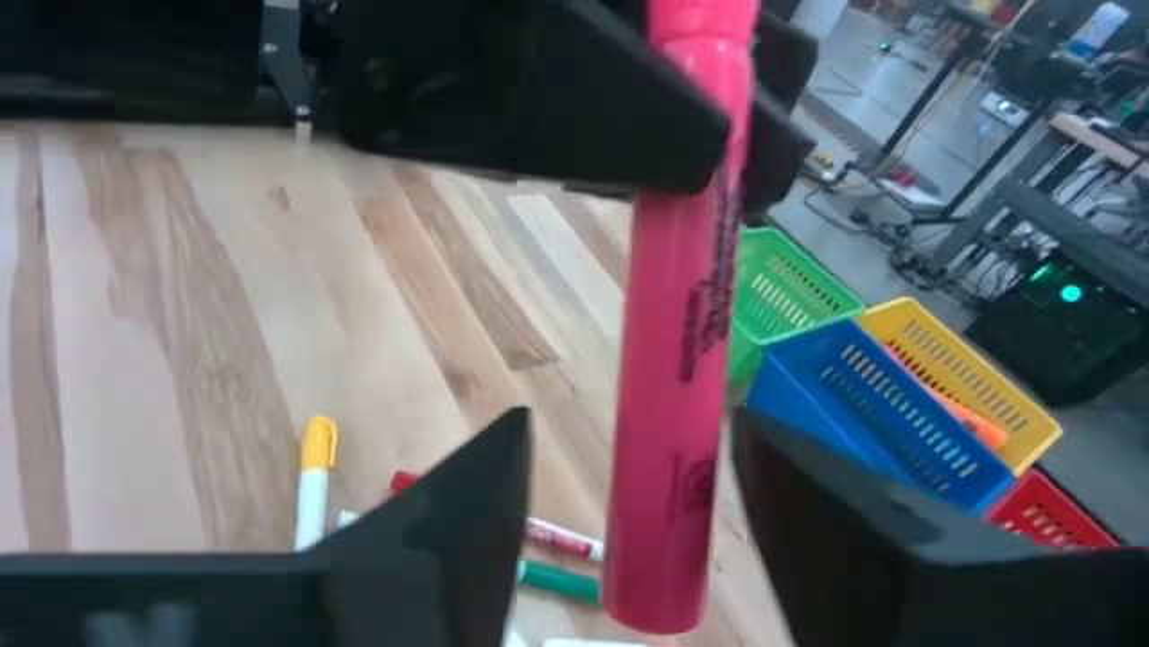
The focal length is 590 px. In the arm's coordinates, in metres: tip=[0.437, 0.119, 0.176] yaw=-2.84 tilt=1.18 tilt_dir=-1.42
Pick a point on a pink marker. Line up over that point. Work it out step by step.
Pink marker: pixel (679, 308)
Spot straight below the gripper: (633, 426)
Error right in the picture ≈ -0.007 m, ignoring height (the point only appears right of the landing spot because of the viewpoint)
Error up in the picture ≈ -0.001 m
Picture right, in the arm's axes = (cos(yaw), sin(yaw)) = (cos(-2.84), sin(-2.84)) = (-0.955, -0.297)
Picture up, in the arm's axes = (-sin(yaw), cos(yaw)) = (0.297, -0.955)
Move = error right * picture right + error up * picture up = -0.007 * (-0.955, -0.297) + (-0.001) * (0.297, -0.955) = (0.006, 0.003) m
New position = tip + move = (0.437, 0.119) + (0.006, 0.003) = (0.443, 0.122) m
Distance to move = sqrt(0.006^2 + 0.003^2) = 0.007 m
Lined up before the move (within 0.02 m)? 0.007 < 0.02, so yes
